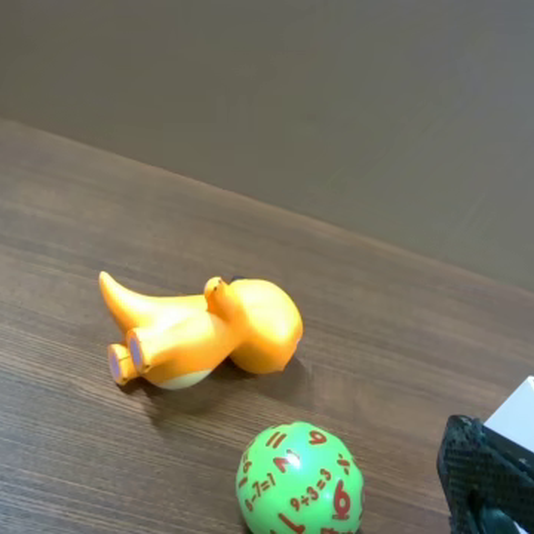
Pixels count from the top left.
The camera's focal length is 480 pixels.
- how much sideways and how much vertical for the gripper to target the green ball
(in cm) Leave out the unit. Use signs: + is right and up.
= 4.1, -11.5
- Need depth of the green ball from the camera. (in cm) Leave out the unit.
= 22.8
